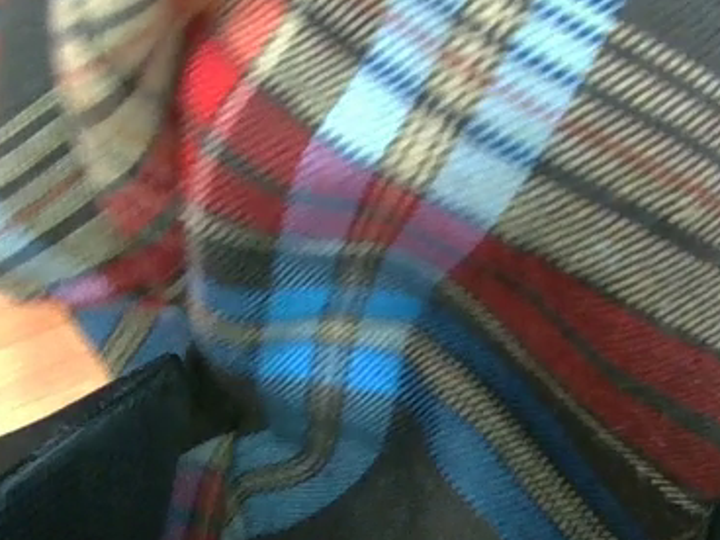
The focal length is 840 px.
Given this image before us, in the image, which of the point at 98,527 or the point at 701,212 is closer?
the point at 701,212

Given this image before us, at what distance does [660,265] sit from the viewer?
8.2 centimetres

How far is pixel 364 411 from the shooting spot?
0.099m

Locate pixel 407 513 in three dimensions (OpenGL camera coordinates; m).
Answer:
(0.006, -0.028, -0.098)

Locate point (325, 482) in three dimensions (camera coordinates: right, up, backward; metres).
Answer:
(-0.004, -0.026, -0.103)

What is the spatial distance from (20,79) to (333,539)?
2.72 inches

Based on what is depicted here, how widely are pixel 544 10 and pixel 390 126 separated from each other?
0.062 feet

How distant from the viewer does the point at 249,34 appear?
0.089m

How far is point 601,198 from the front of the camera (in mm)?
82

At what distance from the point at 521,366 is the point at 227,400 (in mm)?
41

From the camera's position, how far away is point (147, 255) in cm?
11.8

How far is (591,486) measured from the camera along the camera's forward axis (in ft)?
0.294

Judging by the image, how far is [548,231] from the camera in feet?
0.277

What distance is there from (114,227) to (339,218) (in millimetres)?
39

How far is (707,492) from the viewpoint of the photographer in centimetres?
8.7

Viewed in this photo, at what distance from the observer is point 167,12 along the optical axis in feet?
0.308

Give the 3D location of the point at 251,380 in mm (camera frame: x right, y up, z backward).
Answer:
(-13, -13, -103)

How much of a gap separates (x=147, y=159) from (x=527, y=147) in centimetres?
4.8

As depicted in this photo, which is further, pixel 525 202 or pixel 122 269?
pixel 122 269

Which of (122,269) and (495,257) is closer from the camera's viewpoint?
(495,257)
